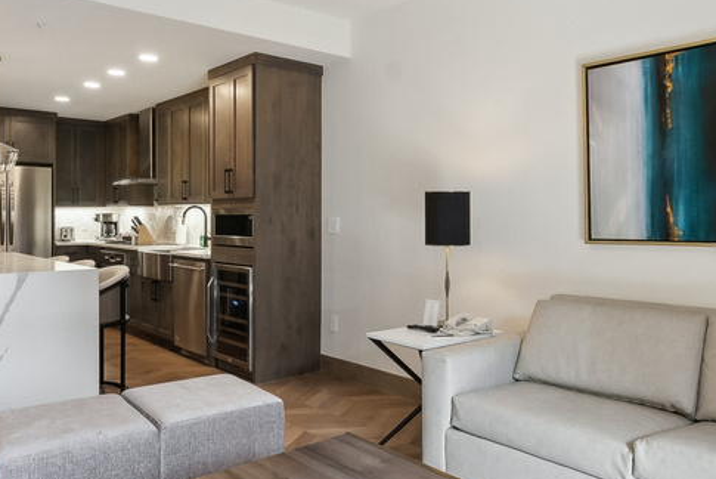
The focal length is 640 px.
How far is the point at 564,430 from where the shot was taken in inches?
94.2

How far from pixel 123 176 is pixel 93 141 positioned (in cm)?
69

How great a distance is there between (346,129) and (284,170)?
56 cm

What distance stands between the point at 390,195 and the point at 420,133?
19.2 inches

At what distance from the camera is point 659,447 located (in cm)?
216

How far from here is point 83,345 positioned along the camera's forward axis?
385cm

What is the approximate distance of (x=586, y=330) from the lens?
2906 millimetres

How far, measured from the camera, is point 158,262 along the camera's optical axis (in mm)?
5898

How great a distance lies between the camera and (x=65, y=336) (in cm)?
378

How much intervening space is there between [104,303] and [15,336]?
636 mm

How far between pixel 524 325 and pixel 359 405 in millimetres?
1195

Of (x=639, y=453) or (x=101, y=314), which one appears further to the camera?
(x=101, y=314)

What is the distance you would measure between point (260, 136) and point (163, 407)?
2599 mm

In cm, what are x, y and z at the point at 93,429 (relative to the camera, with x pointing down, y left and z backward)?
(66, 92, -222)

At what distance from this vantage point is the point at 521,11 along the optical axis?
3526 mm

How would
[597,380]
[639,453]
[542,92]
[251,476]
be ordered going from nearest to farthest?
[251,476]
[639,453]
[597,380]
[542,92]

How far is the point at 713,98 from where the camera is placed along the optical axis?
2782 millimetres

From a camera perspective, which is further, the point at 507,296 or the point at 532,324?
the point at 507,296

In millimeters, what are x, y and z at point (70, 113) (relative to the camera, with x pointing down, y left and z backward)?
(-1449, 3289, -7105)

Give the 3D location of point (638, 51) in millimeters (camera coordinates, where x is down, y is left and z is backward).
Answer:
(-907, -1339, -3043)

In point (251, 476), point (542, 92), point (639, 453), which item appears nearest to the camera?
point (251, 476)

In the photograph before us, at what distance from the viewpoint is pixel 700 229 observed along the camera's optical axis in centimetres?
286

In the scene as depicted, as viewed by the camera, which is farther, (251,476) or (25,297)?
(25,297)
